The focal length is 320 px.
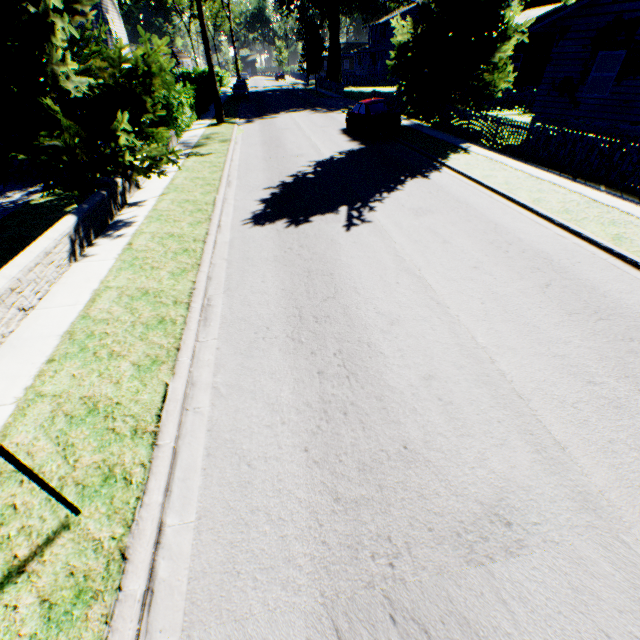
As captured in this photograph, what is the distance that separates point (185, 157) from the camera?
49.8 feet

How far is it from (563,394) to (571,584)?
222cm

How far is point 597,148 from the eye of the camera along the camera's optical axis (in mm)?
10508

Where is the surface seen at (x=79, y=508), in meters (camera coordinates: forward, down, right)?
(3.11, 1.83, -2.33)

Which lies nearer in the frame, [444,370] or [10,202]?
[444,370]

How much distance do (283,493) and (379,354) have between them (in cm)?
236

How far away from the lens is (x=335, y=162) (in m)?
14.0

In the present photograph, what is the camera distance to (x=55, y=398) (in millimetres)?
4219

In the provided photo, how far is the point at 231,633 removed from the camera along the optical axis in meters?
2.52

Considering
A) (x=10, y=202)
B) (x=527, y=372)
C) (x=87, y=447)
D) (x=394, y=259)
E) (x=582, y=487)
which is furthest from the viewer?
(x=10, y=202)

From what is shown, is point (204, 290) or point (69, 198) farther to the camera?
point (69, 198)

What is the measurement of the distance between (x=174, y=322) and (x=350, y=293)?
3.17m

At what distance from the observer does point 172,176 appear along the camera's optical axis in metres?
12.6

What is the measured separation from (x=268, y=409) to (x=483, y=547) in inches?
104

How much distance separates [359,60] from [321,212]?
77.3 metres

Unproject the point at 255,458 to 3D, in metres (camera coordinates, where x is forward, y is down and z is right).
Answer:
(3.62, 1.57, -0.73)

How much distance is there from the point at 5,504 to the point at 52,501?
463 mm

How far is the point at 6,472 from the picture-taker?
3459 millimetres

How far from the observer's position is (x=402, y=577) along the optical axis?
2.75m

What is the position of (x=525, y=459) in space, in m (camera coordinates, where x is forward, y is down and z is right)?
(3.52, 1.53, 2.26)

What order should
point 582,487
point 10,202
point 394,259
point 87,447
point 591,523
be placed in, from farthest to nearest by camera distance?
point 10,202 > point 394,259 > point 87,447 > point 582,487 > point 591,523

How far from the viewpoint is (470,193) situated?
10445 millimetres

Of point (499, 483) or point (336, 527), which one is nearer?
point (336, 527)
